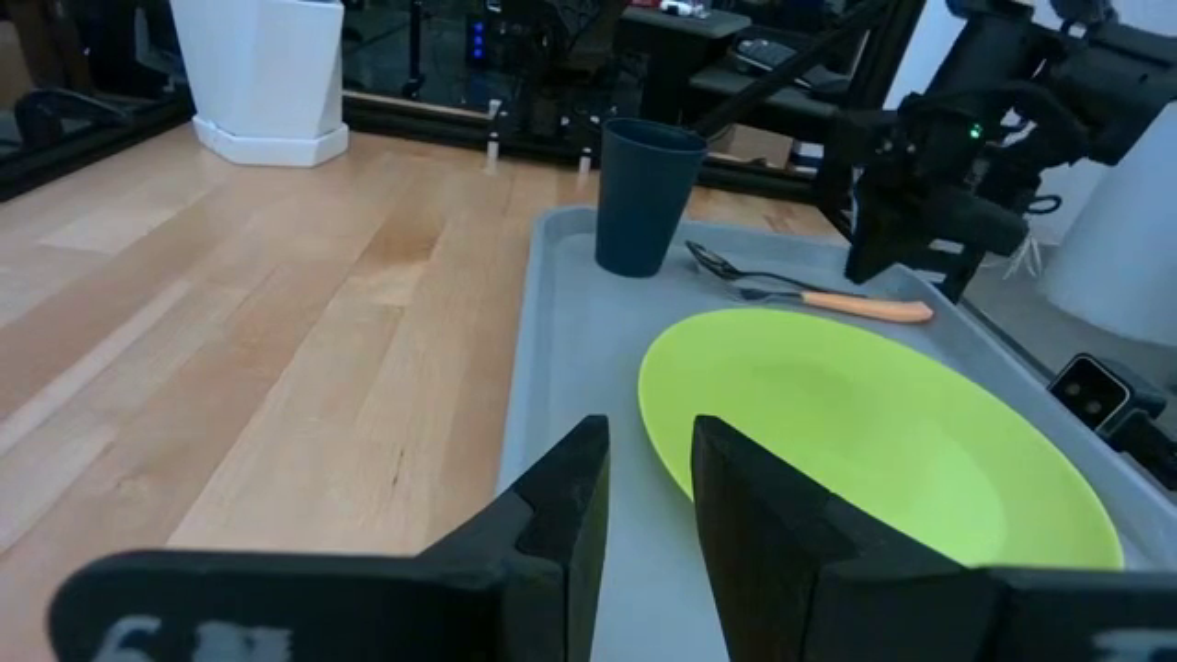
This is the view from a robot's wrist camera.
Q: Looking at a transparency of this image from its reverse side, is the lime-green plate at (892,431) to the left or right?
A: Left.
Q: If only the right half of the picture were blacked out, would the lime-green plate at (892,431) be mostly blacked out too?
A: Yes.
